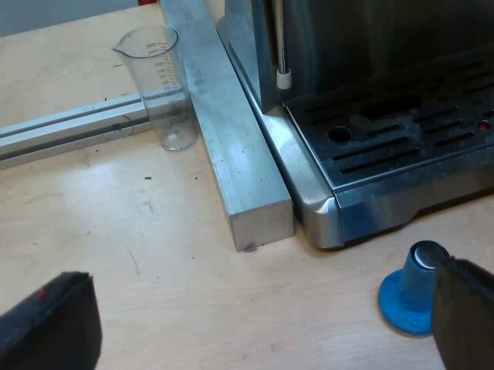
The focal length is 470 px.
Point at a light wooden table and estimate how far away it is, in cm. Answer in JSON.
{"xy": [153, 255], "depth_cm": 40.3}
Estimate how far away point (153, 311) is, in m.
0.37
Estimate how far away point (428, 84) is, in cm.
42.4
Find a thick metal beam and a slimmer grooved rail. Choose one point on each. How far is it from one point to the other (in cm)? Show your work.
Thick metal beam: pixel (232, 146), depth ≈ 40.5 cm
Slimmer grooved rail: pixel (70, 126), depth ≈ 48.3 cm
Gap across the image ≈ 17.2 cm
Depth gap = 48.3 − 40.5 = 7.8 cm
Total distance = √(gap across the image² + depth gap²) = √(17.2² + 7.8²) = 18.9 cm
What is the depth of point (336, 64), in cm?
41.1
